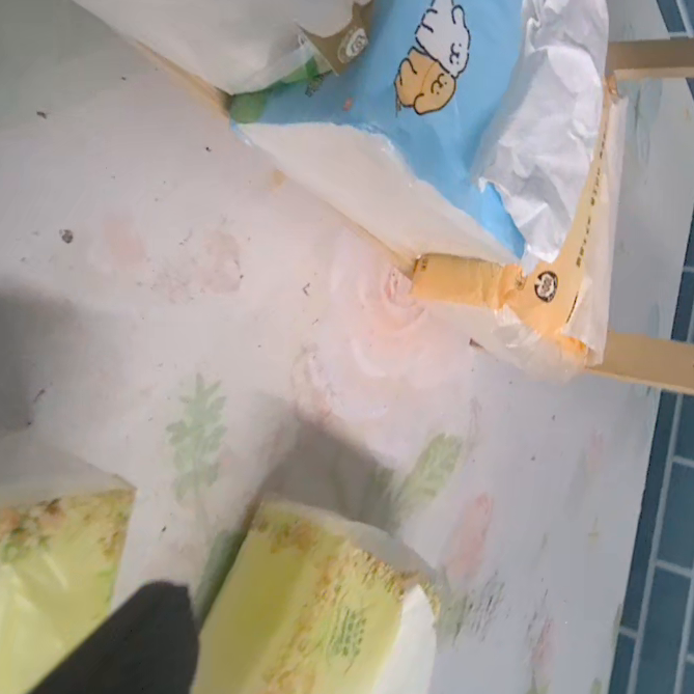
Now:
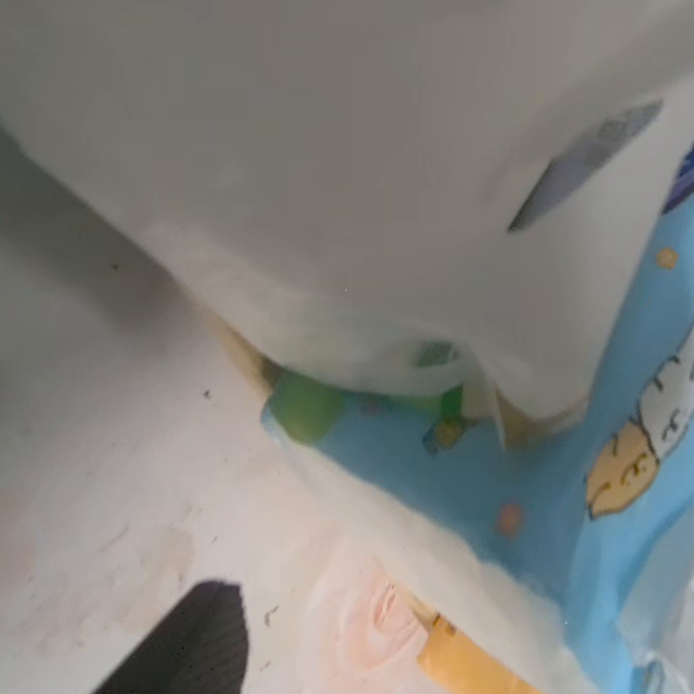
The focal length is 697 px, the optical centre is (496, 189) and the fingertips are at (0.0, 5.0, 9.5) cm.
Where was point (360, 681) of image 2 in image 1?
[393, 338]
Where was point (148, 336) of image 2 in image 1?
[160, 117]
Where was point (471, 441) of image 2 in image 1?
[327, 82]
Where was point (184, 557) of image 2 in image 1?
[233, 250]
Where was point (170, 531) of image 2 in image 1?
[218, 234]
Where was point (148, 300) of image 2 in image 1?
[151, 95]
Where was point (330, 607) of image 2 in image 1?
[349, 285]
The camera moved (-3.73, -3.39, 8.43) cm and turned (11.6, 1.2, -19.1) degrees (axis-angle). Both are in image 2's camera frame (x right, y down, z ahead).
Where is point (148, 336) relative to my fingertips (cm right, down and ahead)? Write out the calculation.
In image 1: (160, 117)
Lens distortion: small, but non-square pixels can throw off triangulation
Depth by eye ≈ 11.7 cm
Right of the camera ≈ -5.8 cm
Down from the camera ≈ 2.3 cm
Offset = (right, down, depth) - fingertips = (-5.8, 2.3, 11.7) - (0.0, 5.0, 9.5) = (-5.8, -2.7, 2.2) cm
Is that point where the fingertips would close? no
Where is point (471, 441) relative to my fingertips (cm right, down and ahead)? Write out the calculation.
In image 1: (327, 82)
Lens distortion: small, but non-square pixels can throw off triangulation
Depth by eye ≈ 8.9 cm
Right of the camera ≈ -0.3 cm
Down from the camera ≈ 3.0 cm
Offset = (right, down, depth) - fingertips = (-0.3, 3.0, 8.9) - (0.0, 5.0, 9.5) = (-0.3, -2.0, -0.6) cm
Is that point where the fingertips would close? no
